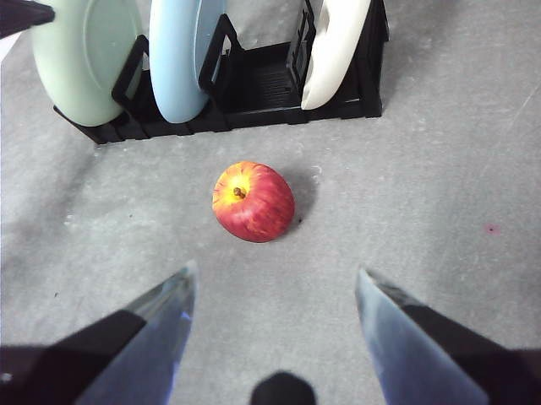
How far does the hand need to go straight ahead to be even with the apple in mm? Roughly is fine.

Approx. 180 millimetres.

Is the apple on the gripper's line, within 30 millimetres?

no

